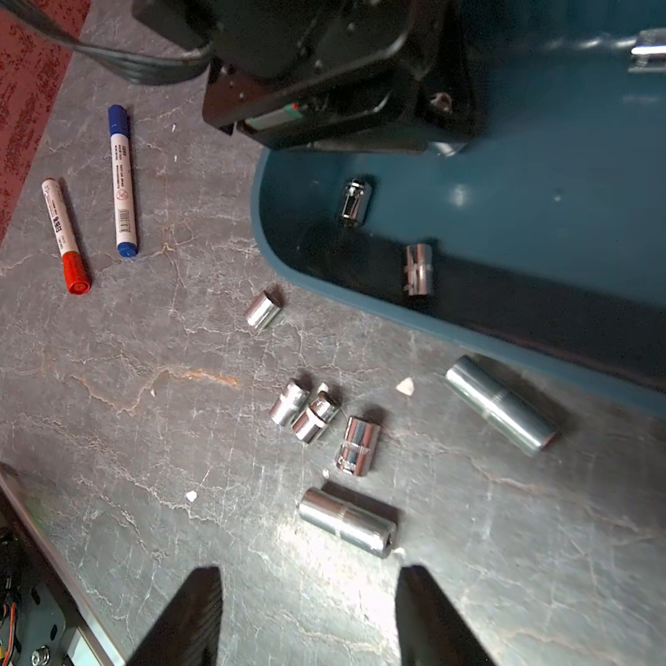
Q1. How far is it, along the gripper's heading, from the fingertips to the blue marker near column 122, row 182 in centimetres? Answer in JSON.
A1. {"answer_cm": 32.3}

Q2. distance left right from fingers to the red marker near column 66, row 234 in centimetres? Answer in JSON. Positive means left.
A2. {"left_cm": 22.5}

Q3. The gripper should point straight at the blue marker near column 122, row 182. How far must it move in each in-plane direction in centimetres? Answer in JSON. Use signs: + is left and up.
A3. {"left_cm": 15.7, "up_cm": 5.1}

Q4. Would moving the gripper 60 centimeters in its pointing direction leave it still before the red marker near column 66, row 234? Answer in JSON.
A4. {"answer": false}

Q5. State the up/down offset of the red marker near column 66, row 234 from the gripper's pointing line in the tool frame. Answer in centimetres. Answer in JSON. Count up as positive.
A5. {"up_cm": 0.6}

